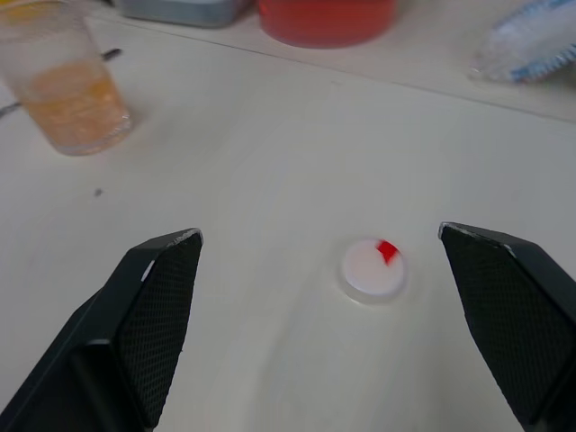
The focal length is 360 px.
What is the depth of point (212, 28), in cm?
41.5
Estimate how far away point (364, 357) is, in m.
0.168
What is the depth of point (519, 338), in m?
0.069
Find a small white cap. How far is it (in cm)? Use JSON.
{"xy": [374, 272], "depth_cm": 19.1}
